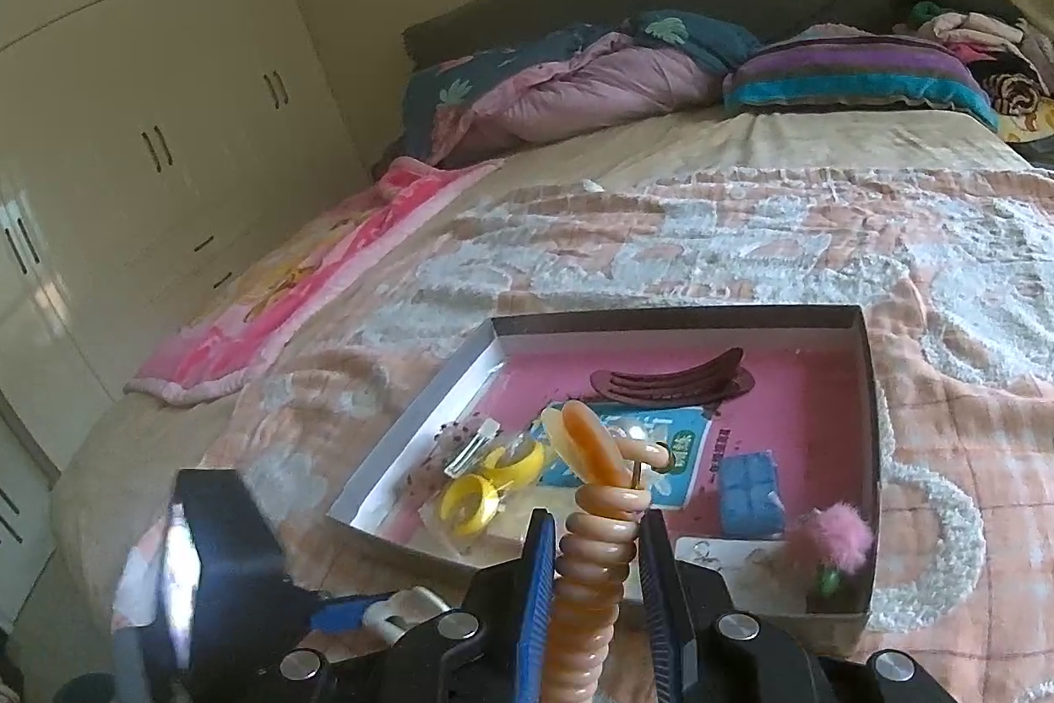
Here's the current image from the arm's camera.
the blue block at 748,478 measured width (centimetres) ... 2.9
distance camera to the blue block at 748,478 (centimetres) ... 24.7
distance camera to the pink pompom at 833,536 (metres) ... 0.188
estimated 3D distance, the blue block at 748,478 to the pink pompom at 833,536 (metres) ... 0.064
